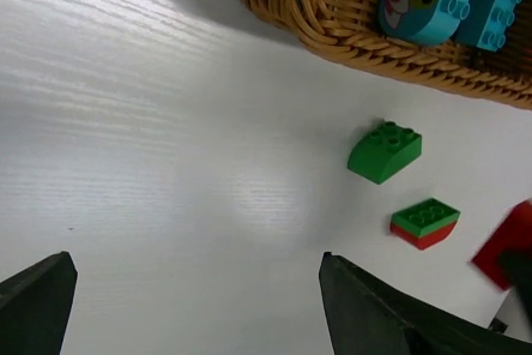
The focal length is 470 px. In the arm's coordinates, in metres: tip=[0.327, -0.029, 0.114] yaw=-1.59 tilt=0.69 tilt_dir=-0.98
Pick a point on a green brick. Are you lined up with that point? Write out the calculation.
Green brick: at (392, 146)
Where the gripper would land if it went straight down: (75, 153)
Gap right in the image ≈ 0.223 m
Gap up in the image ≈ -0.039 m
Image right, in the arm's axes = (cos(yaw), sin(yaw)) = (cos(-1.59), sin(-1.59)) = (-0.019, -1.000)
Image up, in the arm's axes = (-sin(yaw), cos(yaw)) = (1.000, -0.019)
Move = gap right × image right + gap up × image up = 0.223 × (-0.019, -1.000) + (-0.039) × (1.000, -0.019) = (-0.043, -0.222) m
New position = tip + move = (0.327, -0.029) + (-0.043, -0.222) = (0.284, -0.251) m
Distance to move = √((-0.043)² + (-0.222)²) = 0.226 m
Lined up (within 0.02 m)? 0.226 ≥ 0.02, so no
